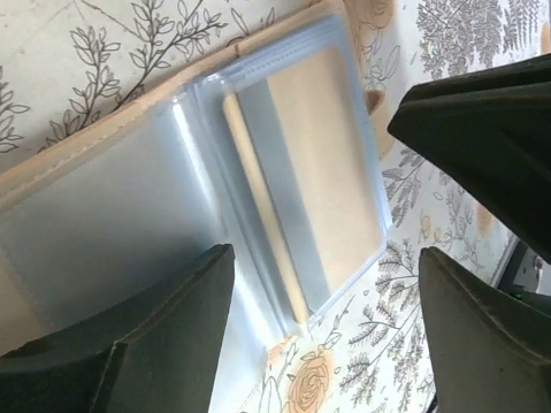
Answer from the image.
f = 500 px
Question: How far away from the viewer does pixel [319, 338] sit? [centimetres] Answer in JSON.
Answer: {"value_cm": 20.5}

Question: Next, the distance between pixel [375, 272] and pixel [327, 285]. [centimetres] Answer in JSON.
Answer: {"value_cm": 5.6}

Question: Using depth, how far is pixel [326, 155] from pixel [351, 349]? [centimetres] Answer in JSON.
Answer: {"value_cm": 9.8}

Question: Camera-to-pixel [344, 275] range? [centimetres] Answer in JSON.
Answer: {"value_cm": 19.4}

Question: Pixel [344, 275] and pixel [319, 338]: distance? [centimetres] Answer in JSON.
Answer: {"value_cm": 3.1}

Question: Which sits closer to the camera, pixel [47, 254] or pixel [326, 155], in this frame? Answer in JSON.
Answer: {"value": "pixel [47, 254]"}

